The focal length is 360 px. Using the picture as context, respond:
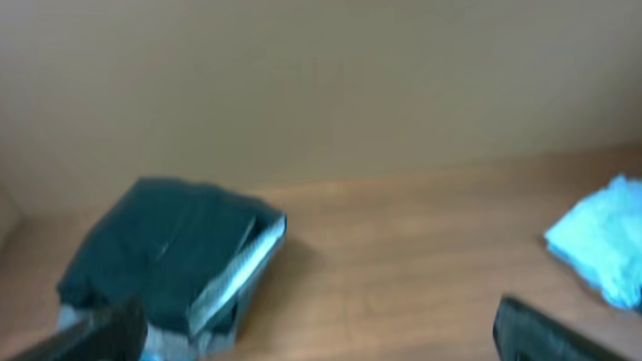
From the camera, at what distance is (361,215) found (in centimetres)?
71.8

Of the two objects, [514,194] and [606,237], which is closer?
[606,237]

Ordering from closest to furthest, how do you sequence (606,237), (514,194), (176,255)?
(176,255) < (606,237) < (514,194)

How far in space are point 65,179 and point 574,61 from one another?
3.353ft

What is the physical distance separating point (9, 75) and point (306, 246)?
552 millimetres

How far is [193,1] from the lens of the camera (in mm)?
540

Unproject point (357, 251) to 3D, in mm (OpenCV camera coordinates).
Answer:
(66, 128, 650)

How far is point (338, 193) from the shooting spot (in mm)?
770

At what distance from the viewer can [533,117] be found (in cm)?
76.8

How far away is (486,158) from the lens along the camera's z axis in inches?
32.55

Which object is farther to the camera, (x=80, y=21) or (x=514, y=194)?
(x=514, y=194)

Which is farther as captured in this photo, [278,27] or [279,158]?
[279,158]

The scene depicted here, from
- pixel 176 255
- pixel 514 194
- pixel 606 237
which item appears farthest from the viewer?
pixel 514 194

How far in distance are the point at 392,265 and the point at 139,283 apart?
39.2 cm

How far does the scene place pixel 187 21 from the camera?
55.5 cm

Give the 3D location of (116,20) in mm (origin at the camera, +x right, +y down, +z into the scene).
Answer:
(-306, -238, 540)

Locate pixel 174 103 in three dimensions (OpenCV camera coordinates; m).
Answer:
(-0.257, -0.135, 0.636)

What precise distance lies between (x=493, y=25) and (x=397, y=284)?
477mm

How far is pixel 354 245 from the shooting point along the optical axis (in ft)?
2.162

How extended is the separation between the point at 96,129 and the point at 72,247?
229 millimetres

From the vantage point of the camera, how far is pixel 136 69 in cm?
59.0

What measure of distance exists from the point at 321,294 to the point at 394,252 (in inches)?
6.12

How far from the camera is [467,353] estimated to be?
50.1cm
